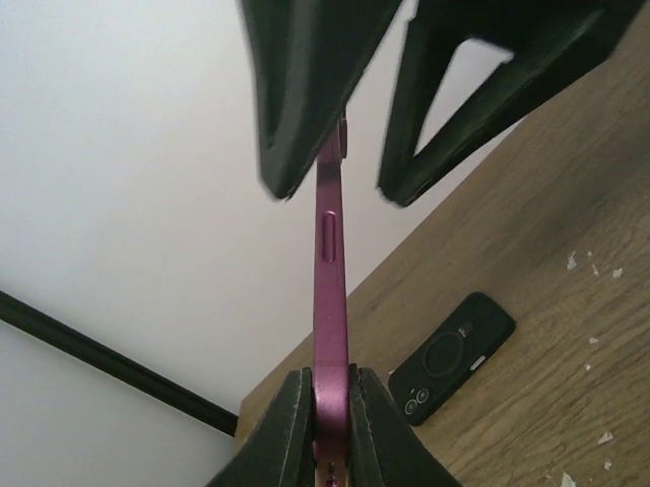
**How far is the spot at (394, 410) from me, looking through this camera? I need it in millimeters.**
Roughly 70 mm

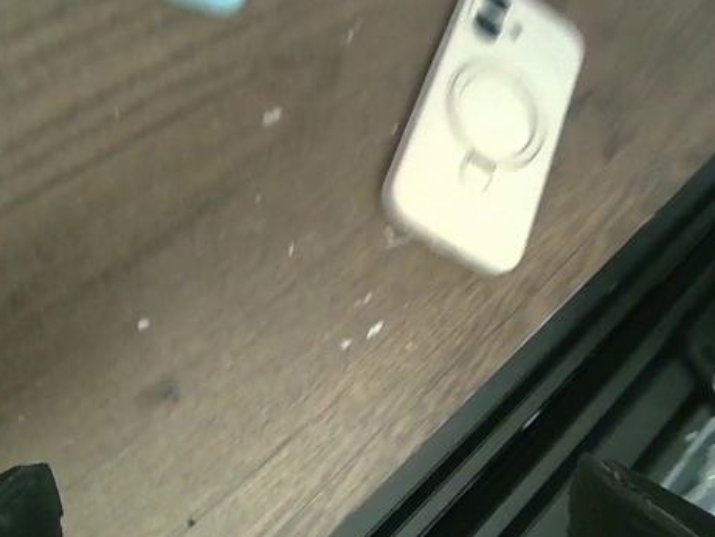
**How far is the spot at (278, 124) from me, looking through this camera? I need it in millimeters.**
Roughly 270 mm

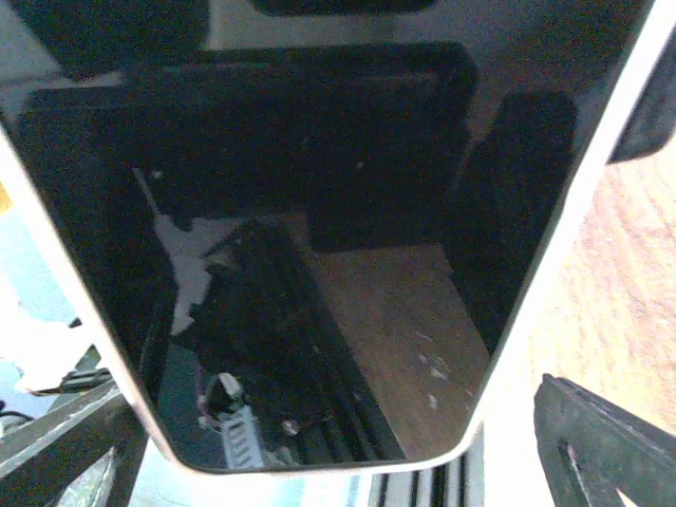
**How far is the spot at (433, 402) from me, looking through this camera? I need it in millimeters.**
Roughly 91 mm

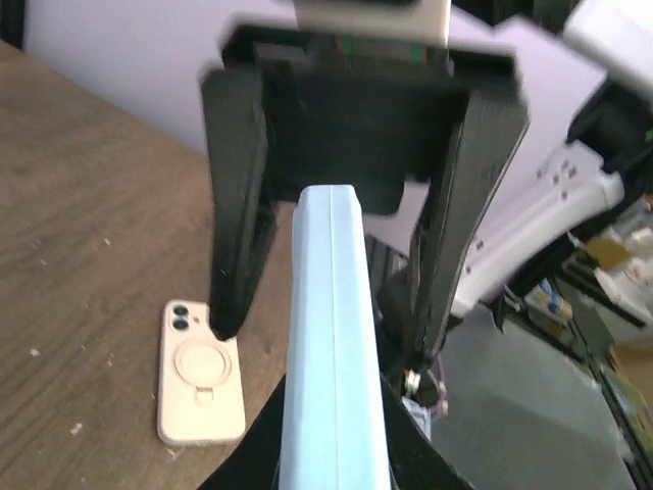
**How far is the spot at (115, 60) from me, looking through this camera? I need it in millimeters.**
Roughly 702 mm

